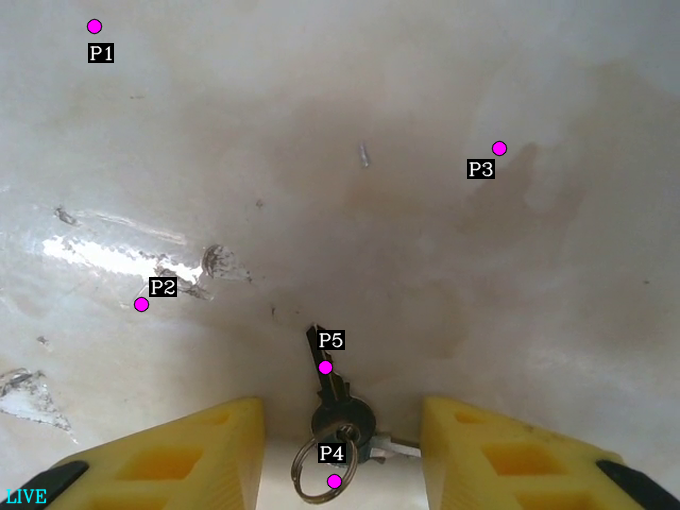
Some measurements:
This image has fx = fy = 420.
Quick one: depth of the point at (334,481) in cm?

9.7 centimetres

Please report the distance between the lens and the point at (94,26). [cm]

6.8 centimetres

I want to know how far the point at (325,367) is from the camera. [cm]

8.7 centimetres

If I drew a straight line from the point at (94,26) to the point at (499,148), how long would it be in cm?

7.1 centimetres

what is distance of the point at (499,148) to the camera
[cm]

7.3 centimetres

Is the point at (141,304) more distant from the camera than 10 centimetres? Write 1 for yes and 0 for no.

0

